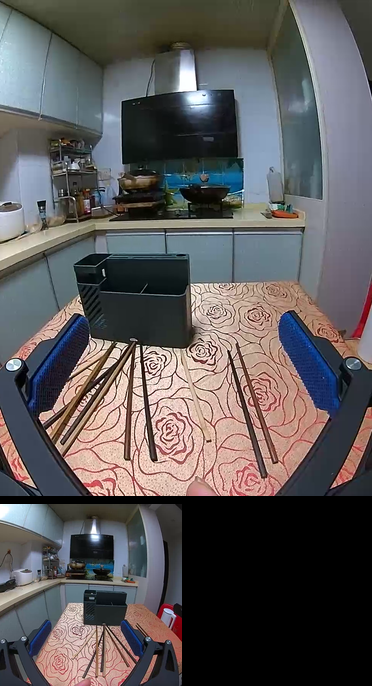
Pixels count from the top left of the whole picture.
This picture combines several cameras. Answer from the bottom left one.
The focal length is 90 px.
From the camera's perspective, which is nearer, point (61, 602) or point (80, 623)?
point (80, 623)

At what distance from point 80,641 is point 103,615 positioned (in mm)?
164

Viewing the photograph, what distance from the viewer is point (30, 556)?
3.115 ft

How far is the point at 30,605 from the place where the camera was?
614 mm

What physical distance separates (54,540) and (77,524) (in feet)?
2.372

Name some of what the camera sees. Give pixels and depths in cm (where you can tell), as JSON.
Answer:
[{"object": "rice cooker", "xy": [22, 576], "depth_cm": 78.5}, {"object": "kitchen counter", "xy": [8, 599]}, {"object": "dark grey utensil holder", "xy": [105, 610], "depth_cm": 39.4}, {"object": "rose-patterned table", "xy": [63, 643], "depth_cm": 28.3}]

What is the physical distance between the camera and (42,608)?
31.98 inches

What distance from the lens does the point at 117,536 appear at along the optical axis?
4.873 ft

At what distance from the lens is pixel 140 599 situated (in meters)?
1.082

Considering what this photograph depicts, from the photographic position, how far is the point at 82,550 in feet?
4.956

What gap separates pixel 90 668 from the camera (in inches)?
7.57

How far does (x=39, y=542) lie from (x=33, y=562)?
36.9cm

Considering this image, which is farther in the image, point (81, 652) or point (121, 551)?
point (121, 551)

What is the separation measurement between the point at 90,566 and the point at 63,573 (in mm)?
609

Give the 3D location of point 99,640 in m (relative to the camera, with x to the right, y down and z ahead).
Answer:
(0.037, 0.185, 0.315)

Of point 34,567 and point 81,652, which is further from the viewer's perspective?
point 34,567

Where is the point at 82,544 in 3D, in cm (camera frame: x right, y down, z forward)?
(-15.9, -98.4, 147.7)

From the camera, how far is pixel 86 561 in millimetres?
1695
